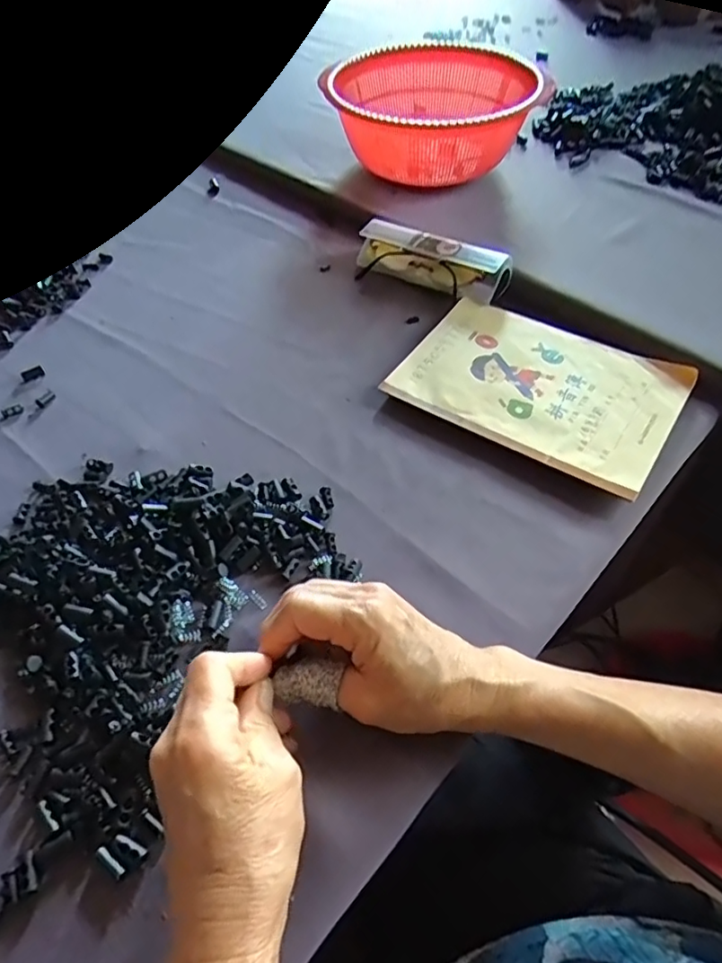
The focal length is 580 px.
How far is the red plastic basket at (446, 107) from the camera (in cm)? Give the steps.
Opposite edges: (319, 87), (545, 87)
Real size ~ 26.9 cm
Apparent size = 545 - 319 = 226 px
Distance from the camera = focal length * real size / apparent size = 580 * 26.9 / 226 = 69.0 cm
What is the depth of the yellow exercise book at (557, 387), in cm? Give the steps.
Opposite edges: (426, 336), (666, 441)
Real size ~ 21.0 cm
Apparent size = sqrt((666 - 426)**2 + (441 - 336)**2) = 262 px
Distance from the camera = focal length * real size / apparent size = 580 * 21.0 / 262 = 46.5 cm
